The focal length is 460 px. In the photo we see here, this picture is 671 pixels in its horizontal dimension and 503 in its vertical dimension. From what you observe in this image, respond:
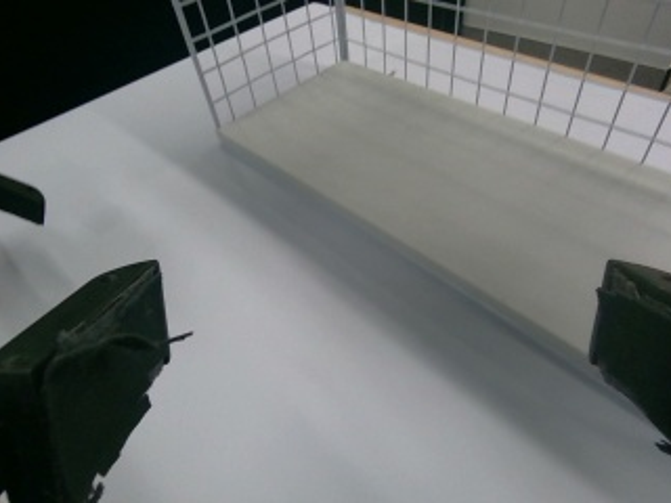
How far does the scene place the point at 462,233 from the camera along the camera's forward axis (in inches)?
10.78

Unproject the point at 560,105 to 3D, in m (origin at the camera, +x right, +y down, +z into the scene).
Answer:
(0.189, -0.122, 0.379)

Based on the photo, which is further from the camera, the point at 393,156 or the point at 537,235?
the point at 393,156

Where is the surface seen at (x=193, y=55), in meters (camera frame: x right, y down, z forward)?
(-0.108, -0.149, 0.346)

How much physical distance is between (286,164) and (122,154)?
0.555 feet

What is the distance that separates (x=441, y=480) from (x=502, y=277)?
0.11 metres

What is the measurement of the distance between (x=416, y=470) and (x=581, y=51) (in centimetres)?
176.9

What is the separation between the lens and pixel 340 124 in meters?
0.37

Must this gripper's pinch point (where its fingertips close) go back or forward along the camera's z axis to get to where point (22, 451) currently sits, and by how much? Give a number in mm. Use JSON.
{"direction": "back", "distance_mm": 53}

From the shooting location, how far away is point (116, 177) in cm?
38.4

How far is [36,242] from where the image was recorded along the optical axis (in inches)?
13.40

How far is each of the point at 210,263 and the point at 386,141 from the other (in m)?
0.16

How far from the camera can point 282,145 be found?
1.175ft

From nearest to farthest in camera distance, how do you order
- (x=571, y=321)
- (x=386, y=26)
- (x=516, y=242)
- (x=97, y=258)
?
(x=571, y=321) < (x=516, y=242) < (x=97, y=258) < (x=386, y=26)

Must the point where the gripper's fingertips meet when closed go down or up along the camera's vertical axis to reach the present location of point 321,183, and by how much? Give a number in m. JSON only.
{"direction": "up", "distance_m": 0.054}

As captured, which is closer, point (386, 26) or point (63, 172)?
point (63, 172)

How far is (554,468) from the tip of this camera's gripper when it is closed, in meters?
0.15

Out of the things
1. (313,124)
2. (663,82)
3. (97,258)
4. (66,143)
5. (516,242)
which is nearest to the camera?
(516,242)

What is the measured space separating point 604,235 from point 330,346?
0.17 m

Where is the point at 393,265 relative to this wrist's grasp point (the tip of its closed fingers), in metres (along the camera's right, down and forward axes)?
(0.026, 0.002, 0.173)

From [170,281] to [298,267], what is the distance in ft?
0.28

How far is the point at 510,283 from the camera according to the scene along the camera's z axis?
0.25 metres

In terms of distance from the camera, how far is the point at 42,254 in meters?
0.33

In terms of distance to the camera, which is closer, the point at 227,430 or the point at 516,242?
the point at 227,430

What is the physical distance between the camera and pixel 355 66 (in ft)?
1.43

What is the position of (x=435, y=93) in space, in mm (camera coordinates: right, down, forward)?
(84, -134, 385)

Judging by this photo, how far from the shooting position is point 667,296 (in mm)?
74
